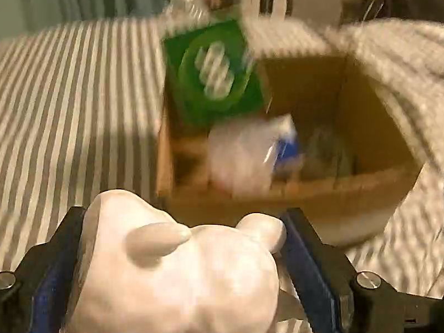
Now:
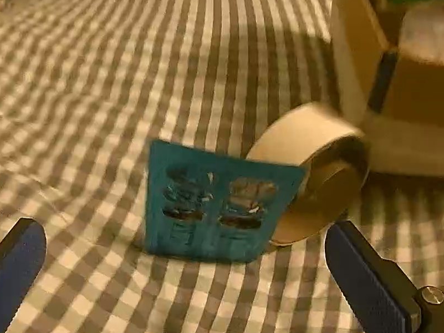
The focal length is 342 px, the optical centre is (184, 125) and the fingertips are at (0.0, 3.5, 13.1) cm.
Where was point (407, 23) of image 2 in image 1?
[211, 140]
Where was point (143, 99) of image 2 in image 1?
[25, 207]
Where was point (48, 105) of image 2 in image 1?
out of view
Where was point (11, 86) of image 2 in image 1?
out of view
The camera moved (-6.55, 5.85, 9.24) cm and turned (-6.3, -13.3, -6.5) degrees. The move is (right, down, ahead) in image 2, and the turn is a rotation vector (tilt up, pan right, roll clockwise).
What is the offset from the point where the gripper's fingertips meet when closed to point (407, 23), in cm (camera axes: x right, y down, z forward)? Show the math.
Same point in image 1: (211, 140)
Lens distortion: too large to triangulate
Depth ≈ 19.5 cm
Right of the camera ≈ 15.7 cm
Down from the camera ≈ -7.2 cm
Offset = (right, down, depth) − fingertips = (15.7, -7.2, 19.5) − (0.0, 3.5, 13.1) = (15.7, -10.7, 6.4) cm
Between the fingers? no
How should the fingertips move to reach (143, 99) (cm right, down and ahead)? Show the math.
Same point in image 1: (25, 207)
Lens distortion: too large to triangulate
Depth ≈ 29.4 cm
Right of the camera = (x − centre x) × depth ÷ focal length = (143 − 184) × 29.4 ÷ 342 = -3.5 cm
Down from the camera = (y − centre y) × depth ÷ focal length = (99 − 125) × 29.4 ÷ 342 = -2.2 cm
Offset = (right, down, depth) − fingertips = (-3.5, -2.2, 29.4) − (0.0, 3.5, 13.1) = (-3.5, -5.7, 16.3) cm
Between the fingers? no
